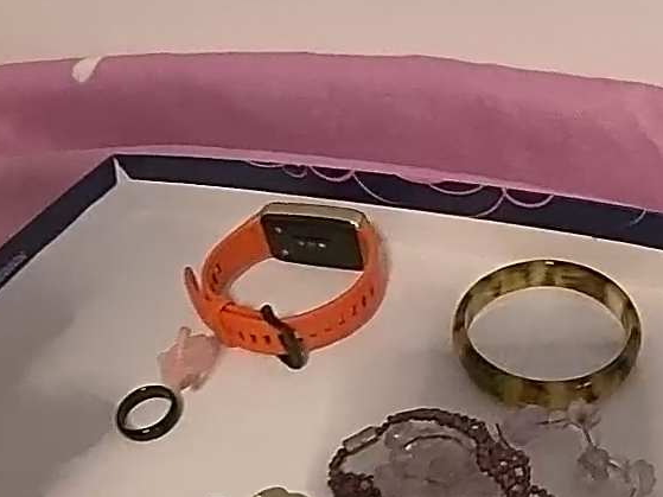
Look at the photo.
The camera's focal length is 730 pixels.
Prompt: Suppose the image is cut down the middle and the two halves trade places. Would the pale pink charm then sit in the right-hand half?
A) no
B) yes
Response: B

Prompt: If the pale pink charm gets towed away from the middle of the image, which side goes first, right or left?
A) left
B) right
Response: A

